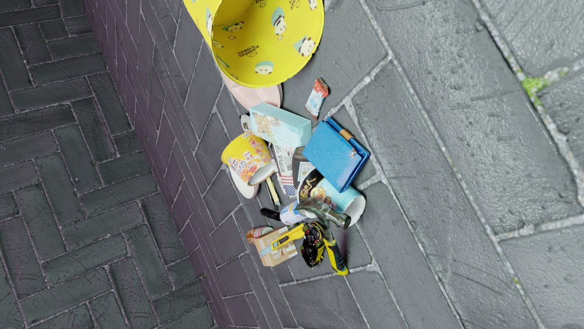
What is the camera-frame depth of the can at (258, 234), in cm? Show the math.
Opposite edges: (248, 242), (270, 226)
Actual span across the view: about 9.3 cm
Span in the image = sqrt((270 - 248)^2 + (242 - 226)^2) = 27 px
Focal length: about 420 px
Distance from the camera = focal length * actual span / span in the image = 420 * 9.3 / 27 = 144.7 cm
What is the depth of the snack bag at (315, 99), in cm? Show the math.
Opposite edges: (325, 81), (311, 116)
Actual span across the view: about 7.9 cm
Span in the image = sqrt((325 - 311)^2 + (116 - 81)^2) = 38 px
Distance from the camera = focal length * actual span / span in the image = 420 * 7.9 / 38 = 87.3 cm
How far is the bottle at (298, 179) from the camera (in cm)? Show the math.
Opposite edges: (303, 146), (303, 215)
Actual span across the view: about 16.4 cm
Span in the image = 215 - 146 = 69 px
Distance from the camera = focal length * actual span / span in the image = 420 * 16.4 / 69 = 99.8 cm
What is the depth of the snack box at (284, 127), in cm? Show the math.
Opposite edges: (249, 111), (311, 135)
Actual span across the view: about 16.2 cm
Span in the image = sqrt((311 - 249)^2 + (135 - 111)^2) = 66 px
Distance from the camera = focal length * actual span / span in the image = 420 * 16.2 / 66 = 103.1 cm
